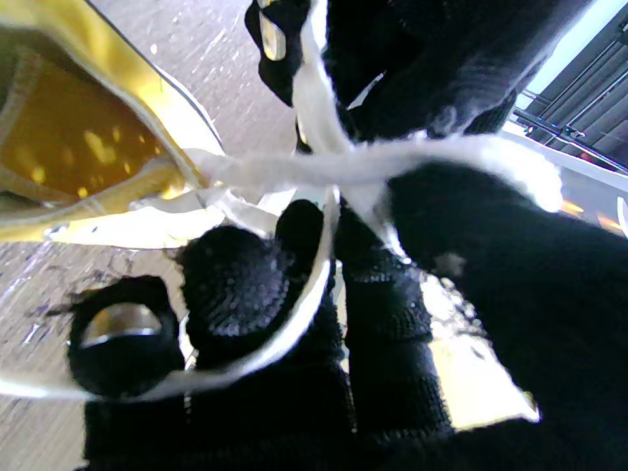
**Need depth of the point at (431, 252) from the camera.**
7.0 cm

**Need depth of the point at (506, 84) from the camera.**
9.4 cm

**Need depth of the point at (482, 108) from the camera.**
9.6 cm

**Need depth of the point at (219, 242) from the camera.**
6.8 cm

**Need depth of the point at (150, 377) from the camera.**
6.8 cm

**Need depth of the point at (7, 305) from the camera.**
15.2 cm

